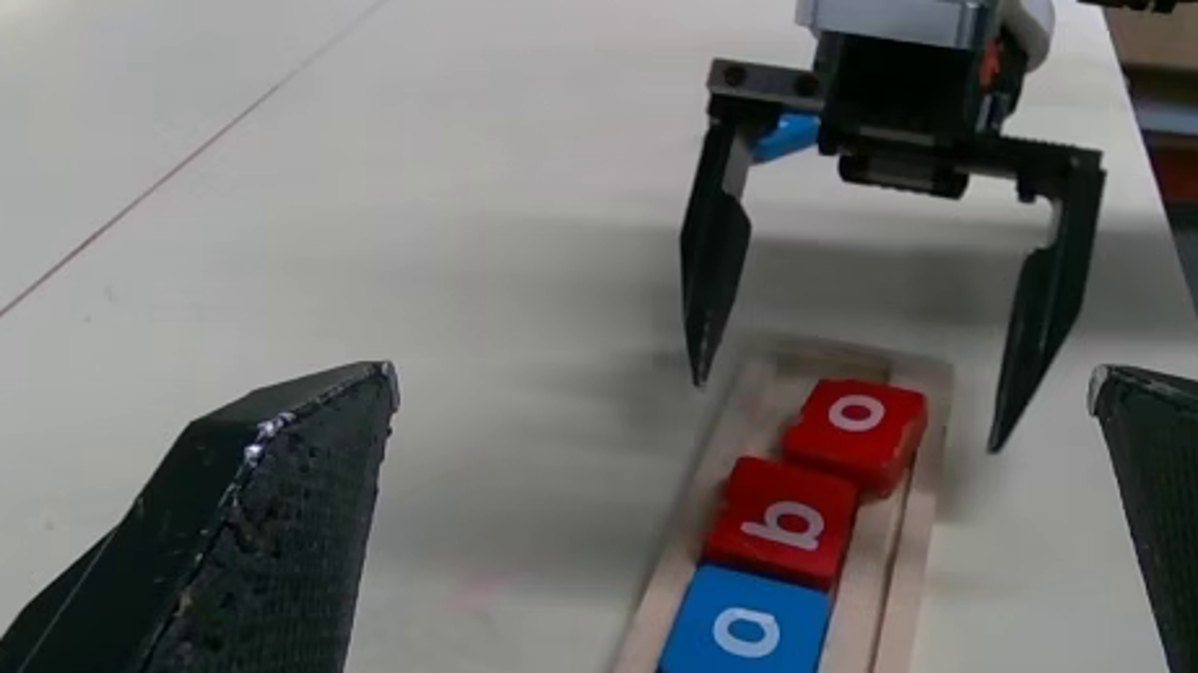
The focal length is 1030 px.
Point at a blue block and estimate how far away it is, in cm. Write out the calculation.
Location: (747, 635)
Opposite edges: (680, 615), (816, 657)
Size in pixels = sqrt((816 - 680)^2 + (657 - 615)^2) = 142 px
Real size: about 3.2 cm
Distance = focal length * real size / size in pixels = 1030 * 3.2 / 142 = 23.2 cm
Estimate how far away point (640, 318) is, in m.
0.338
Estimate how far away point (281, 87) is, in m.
0.500
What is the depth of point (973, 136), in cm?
26.9
